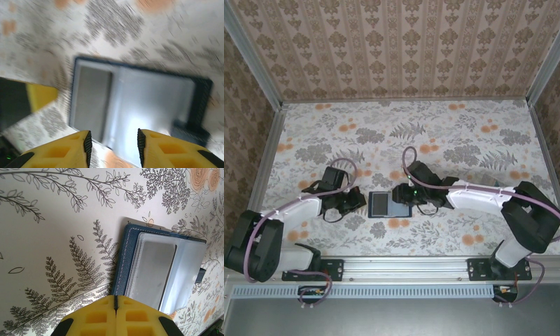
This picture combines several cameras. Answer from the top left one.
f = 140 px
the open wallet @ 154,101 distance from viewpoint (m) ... 0.128
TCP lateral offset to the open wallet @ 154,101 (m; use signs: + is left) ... -0.038
